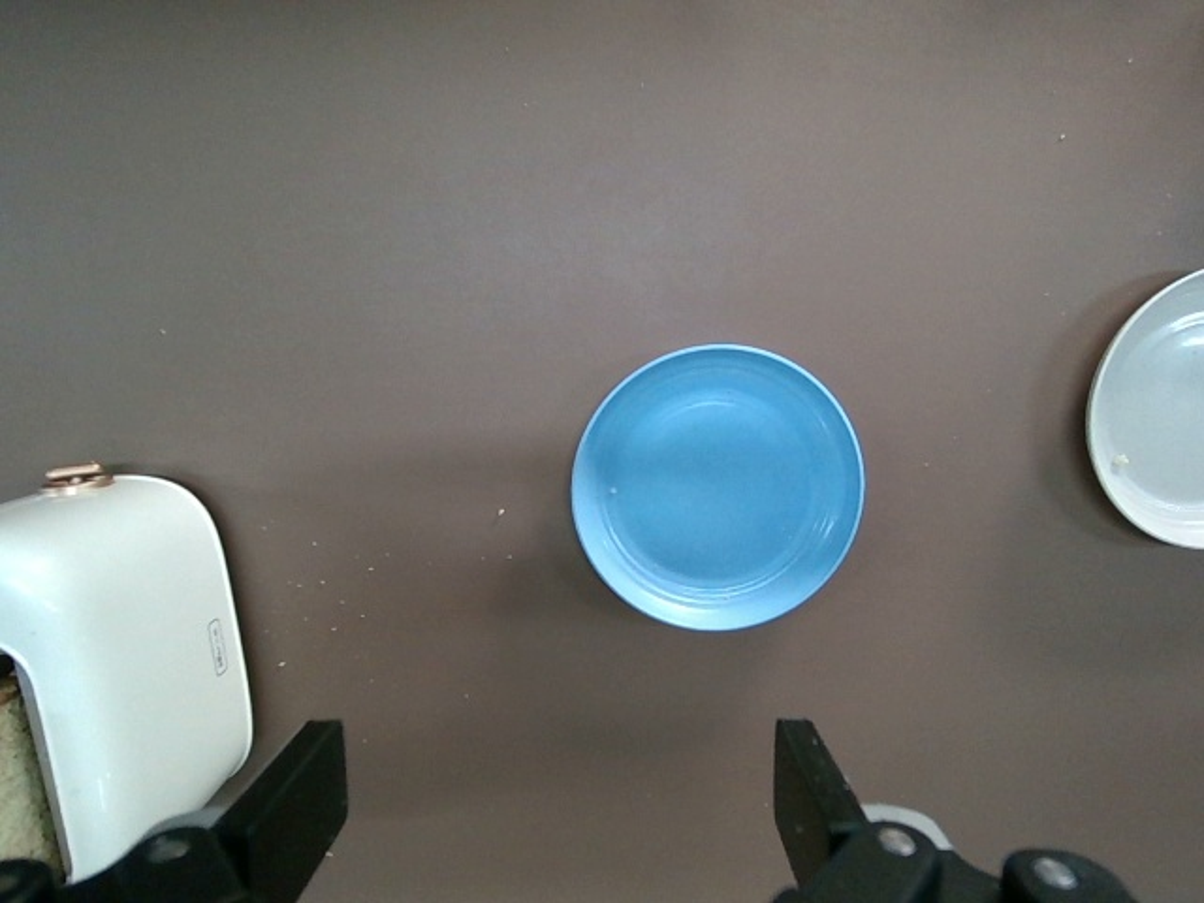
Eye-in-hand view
From the viewpoint of this photo, the plate located at 717,469 is 51.0 cm away.
The plate located at 717,469 is roughly 19.8 cm across.
